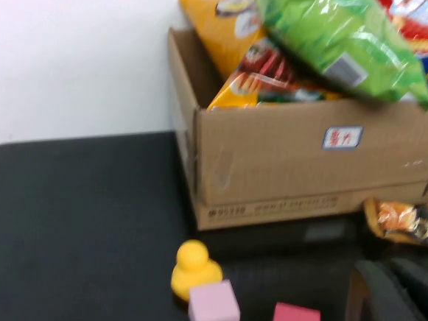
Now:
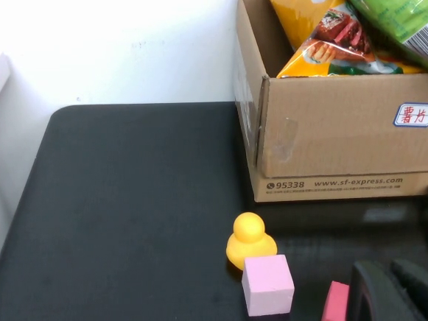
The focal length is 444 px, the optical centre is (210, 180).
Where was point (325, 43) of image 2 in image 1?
[251, 75]
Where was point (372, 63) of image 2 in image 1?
[297, 91]
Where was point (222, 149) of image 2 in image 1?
[164, 179]
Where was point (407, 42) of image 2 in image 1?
[327, 71]
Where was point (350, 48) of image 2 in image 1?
[275, 78]
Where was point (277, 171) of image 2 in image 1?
[217, 198]
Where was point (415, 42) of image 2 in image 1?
[334, 70]
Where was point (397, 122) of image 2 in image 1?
[326, 145]
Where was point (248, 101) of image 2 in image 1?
[184, 132]
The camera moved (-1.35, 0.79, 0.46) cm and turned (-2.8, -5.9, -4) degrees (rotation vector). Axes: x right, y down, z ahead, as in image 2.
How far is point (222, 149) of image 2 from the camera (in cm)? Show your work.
Match in image 1: (164, 179)
Lens distortion: small
Without the rotation = (164, 179) rotated by (2.8, 5.9, 4) degrees = (211, 156)
Shift in x = 211 - 222 = -11 px
Pixels from centre = 211 - 210 = 1 px
Depth = (focal length × move right - pixels from centre × move ahead) / shift = (444 × (-1.35) - 1 × 0.46) / (-11) = (-599.4 - 0.46) / (-11) = -599.86 / (-11) = 54.5 cm
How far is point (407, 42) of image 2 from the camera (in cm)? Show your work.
Match in image 1: (327, 71)
Lens distortion: small
Without the rotation = (327, 71) rotated by (2.8, 5.9, 4) degrees = (388, 54)
Shift in x = 388 - 407 = -19 px
Pixels from centre = 388 - 210 = 178 px
Depth = (focal length × move right - pixels from centre × move ahead) / shift = (444 × (-1.35) - 178 × 0.46) / (-19) = (-599.4 - 81.88) / (-19) = -681.28 / (-19) = 35.9 cm
